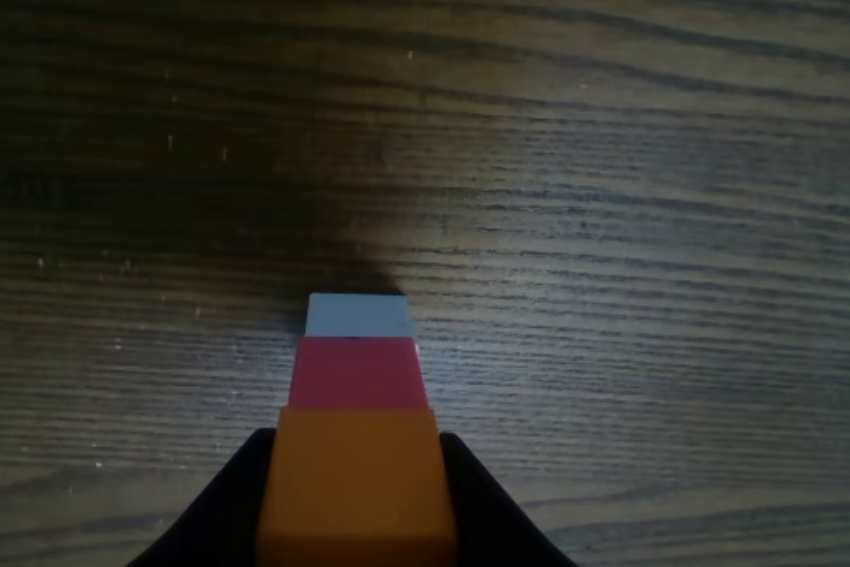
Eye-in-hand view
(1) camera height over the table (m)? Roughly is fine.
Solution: Approx. 0.14 metres.
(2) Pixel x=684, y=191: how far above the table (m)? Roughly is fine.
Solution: Approx. 0.00 metres.
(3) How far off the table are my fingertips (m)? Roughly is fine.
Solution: Approx. 0.06 metres.
